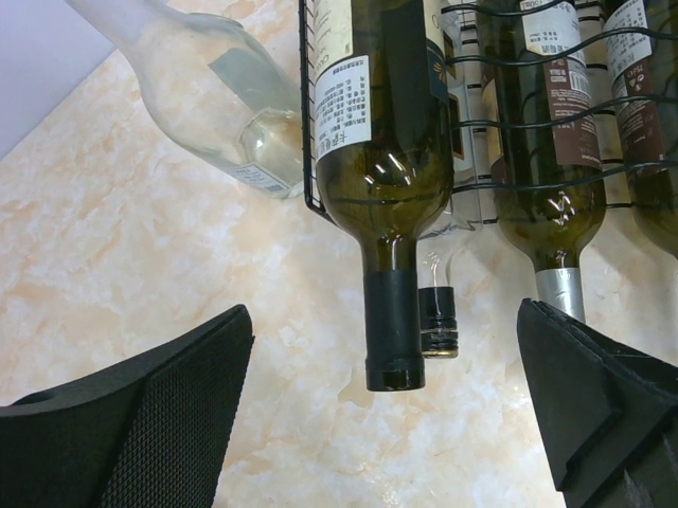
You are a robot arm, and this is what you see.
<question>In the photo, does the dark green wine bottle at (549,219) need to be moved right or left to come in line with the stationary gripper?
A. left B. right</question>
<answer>A</answer>
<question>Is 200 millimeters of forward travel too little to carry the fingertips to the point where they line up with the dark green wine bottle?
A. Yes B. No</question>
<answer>B</answer>
